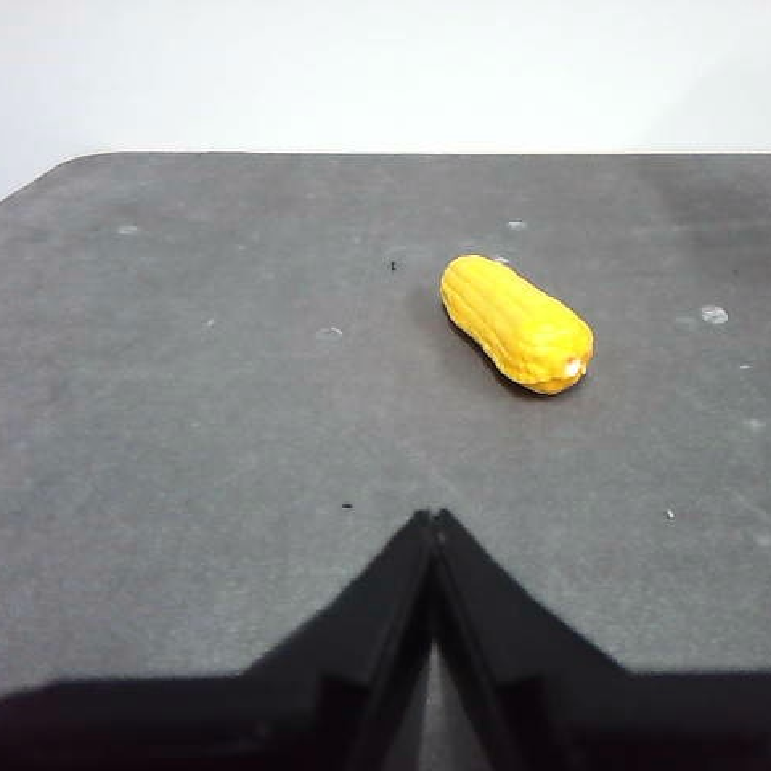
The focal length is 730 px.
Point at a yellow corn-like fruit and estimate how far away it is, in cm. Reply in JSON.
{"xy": [532, 336], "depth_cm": 35.7}
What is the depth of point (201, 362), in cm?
40.4
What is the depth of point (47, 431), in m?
0.35
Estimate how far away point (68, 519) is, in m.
0.30
